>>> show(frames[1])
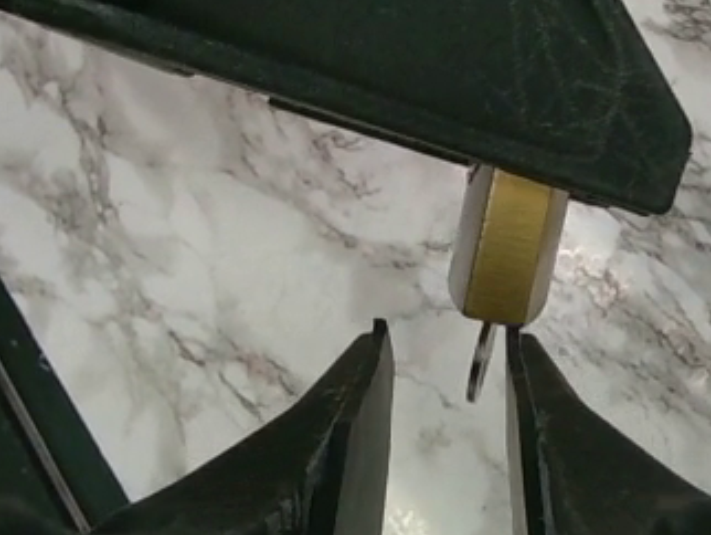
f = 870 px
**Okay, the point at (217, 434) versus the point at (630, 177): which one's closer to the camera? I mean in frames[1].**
The point at (630, 177)

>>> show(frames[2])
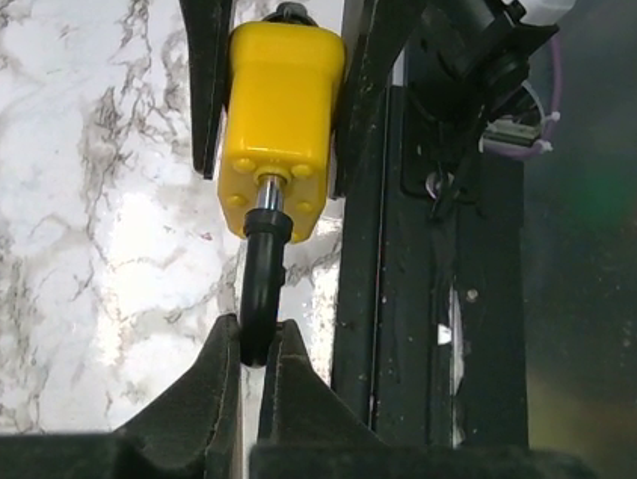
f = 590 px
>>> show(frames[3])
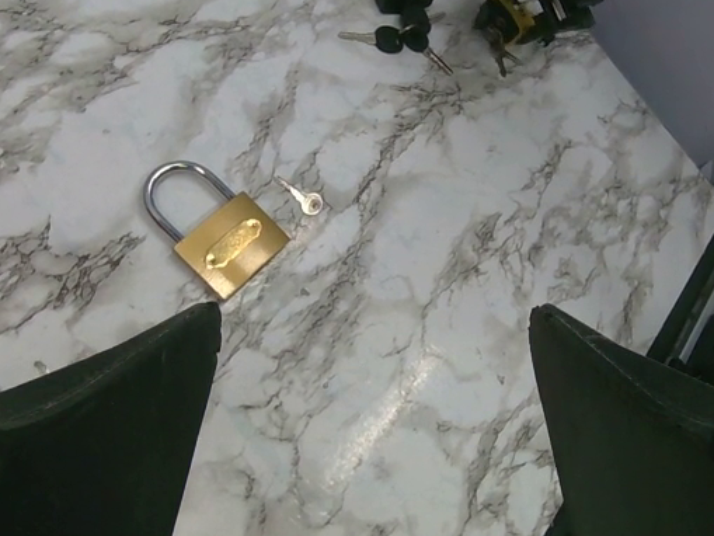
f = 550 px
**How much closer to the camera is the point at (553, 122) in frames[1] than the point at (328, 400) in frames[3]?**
294 mm

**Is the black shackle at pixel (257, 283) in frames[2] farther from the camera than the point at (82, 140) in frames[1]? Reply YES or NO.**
NO

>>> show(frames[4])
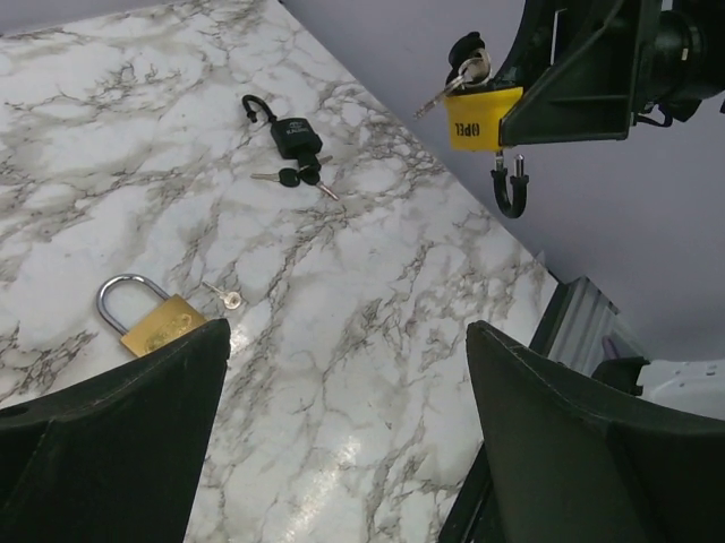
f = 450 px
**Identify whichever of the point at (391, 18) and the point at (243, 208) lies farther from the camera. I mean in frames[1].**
The point at (243, 208)

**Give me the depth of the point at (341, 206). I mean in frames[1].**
Around 461 mm

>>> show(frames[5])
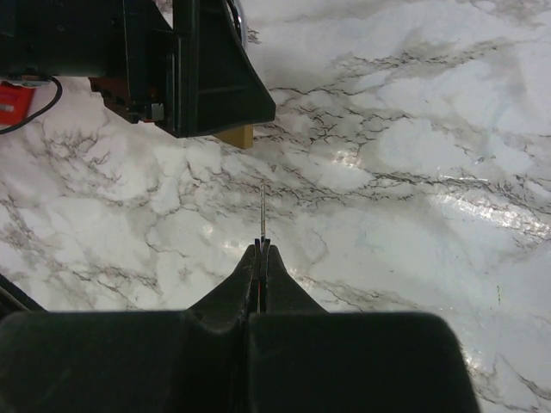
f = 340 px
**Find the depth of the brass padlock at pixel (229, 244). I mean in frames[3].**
Around 389 mm

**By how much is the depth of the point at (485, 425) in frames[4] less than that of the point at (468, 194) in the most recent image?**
121 mm

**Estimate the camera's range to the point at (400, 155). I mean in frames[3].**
Around 484 mm

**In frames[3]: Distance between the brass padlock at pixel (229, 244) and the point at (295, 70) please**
Around 174 mm

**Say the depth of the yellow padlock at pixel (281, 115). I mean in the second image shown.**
Around 127 mm

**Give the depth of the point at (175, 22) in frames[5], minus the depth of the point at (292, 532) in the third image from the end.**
-206 mm

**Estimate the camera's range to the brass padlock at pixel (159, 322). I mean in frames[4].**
Around 402 mm

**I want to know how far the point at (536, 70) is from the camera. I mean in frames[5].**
Around 235 mm

